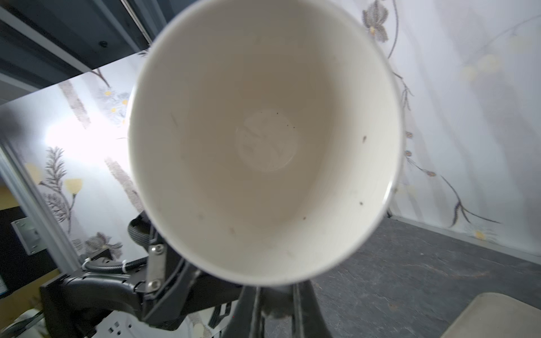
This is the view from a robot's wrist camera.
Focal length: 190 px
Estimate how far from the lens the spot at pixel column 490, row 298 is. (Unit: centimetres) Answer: 38.0
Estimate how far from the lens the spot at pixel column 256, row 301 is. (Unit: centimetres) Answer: 6.6
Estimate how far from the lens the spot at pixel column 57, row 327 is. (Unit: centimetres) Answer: 28.1
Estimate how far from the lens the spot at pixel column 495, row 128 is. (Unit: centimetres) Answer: 40.4
